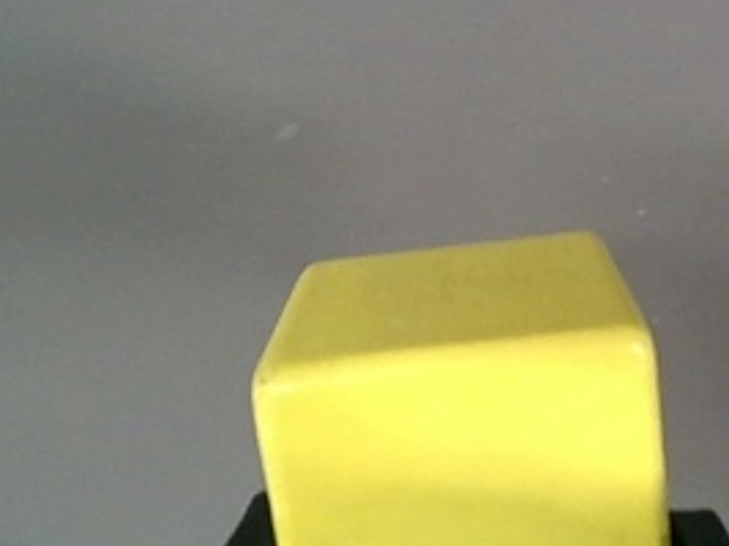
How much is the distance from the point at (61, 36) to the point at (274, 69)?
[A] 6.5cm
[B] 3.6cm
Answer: A
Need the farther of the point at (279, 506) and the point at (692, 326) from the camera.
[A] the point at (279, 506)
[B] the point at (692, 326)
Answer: B
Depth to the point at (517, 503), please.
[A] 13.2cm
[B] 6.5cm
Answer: A
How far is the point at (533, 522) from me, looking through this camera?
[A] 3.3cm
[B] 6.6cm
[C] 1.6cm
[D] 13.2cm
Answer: D
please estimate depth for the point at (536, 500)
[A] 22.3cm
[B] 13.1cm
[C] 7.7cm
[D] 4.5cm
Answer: B
